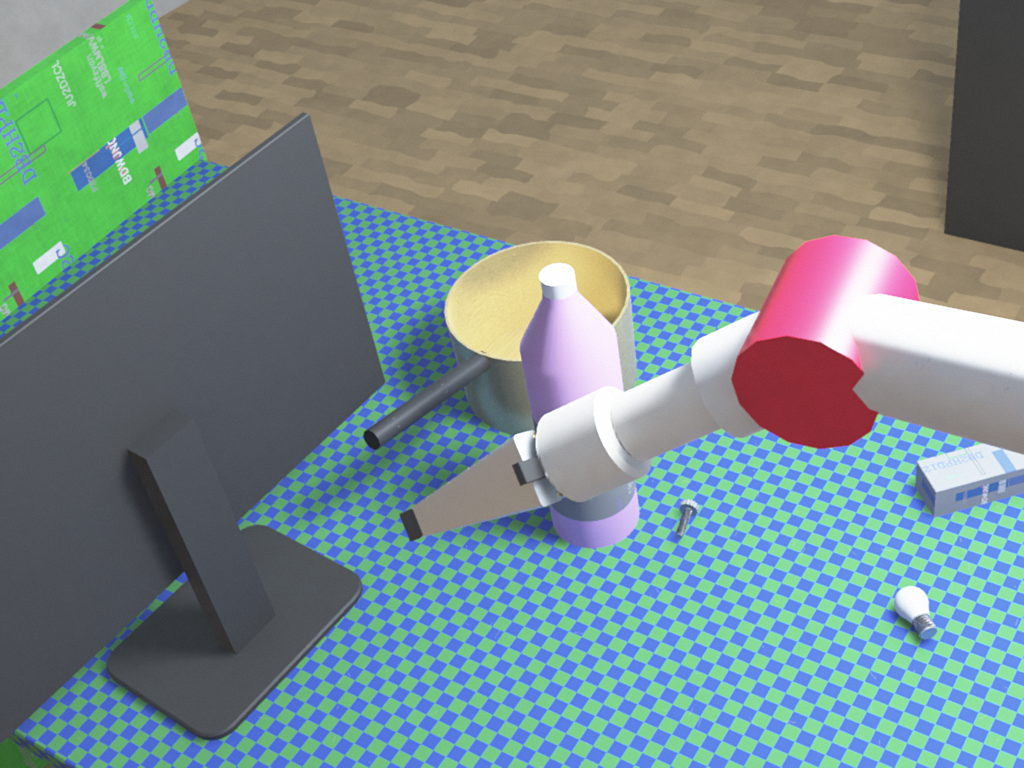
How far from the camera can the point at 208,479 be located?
124.8 cm

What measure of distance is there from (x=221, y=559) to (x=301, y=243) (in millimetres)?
297

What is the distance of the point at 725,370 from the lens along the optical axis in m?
0.798

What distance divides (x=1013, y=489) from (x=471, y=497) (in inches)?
26.99

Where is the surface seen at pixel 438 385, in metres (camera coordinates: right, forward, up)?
(-0.074, 1.424, -0.002)

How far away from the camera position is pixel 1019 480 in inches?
53.55

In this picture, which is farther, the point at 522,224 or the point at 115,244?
the point at 522,224

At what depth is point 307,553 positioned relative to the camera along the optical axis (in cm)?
144.3

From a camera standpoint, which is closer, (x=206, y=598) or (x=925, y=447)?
(x=206, y=598)

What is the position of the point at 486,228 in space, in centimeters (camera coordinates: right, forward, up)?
(-5.3, 296.7, 32.4)

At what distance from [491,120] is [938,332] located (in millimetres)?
2638

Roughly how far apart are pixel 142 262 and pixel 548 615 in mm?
504

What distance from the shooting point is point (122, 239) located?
6.334 feet

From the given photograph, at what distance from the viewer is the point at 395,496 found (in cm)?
149.8

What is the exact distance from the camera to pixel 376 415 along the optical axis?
1.595m

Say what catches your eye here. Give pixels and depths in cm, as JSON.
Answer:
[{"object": "bulb", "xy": [915, 610], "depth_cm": 126.4}, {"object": "bolt", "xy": [687, 512], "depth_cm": 140.4}]

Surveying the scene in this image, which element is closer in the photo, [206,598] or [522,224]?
[206,598]

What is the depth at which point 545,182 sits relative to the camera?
10.034ft
